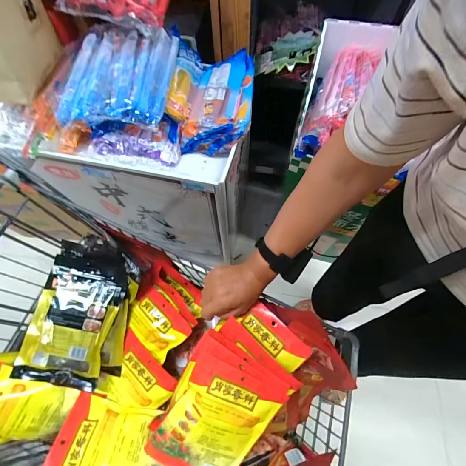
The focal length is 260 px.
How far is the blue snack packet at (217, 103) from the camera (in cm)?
68.1
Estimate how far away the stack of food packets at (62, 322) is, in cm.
51.6
